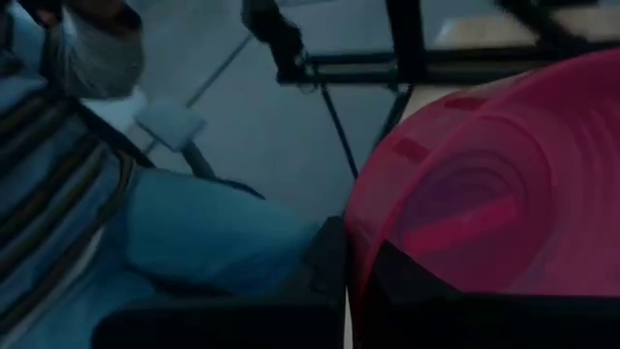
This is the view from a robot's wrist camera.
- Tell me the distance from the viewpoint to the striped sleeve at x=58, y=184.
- 544 mm
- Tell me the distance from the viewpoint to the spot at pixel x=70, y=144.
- 570 mm
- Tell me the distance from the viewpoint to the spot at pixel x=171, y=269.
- 612 mm
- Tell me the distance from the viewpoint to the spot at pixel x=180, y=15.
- 3454 mm
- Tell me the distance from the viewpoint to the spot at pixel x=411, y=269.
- 67 mm
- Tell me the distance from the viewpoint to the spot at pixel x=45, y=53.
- 534 mm
